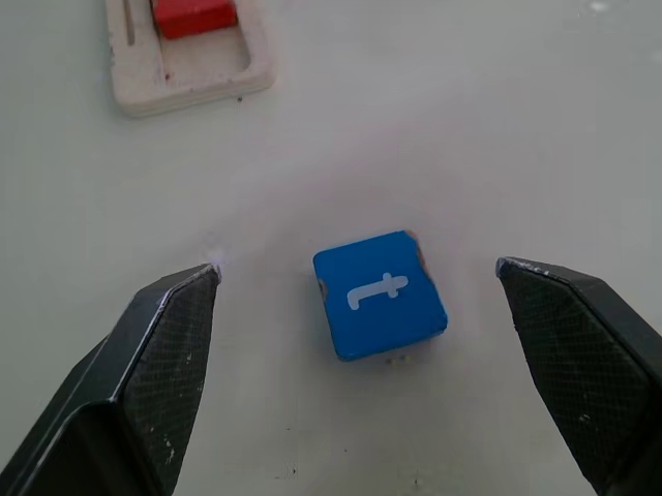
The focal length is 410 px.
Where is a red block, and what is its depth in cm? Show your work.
Pixel: (180, 18)
Edge pixels: (155, 19), (237, 19)
Size in pixels = 237 - 155 = 82 px
Physical size ~ 3.3 cm
Depth = focal length * physical size / size in pixels = 410 * 3.3 / 82 = 16.5 cm
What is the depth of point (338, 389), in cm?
11.4
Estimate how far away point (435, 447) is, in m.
0.103
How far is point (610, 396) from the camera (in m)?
0.063
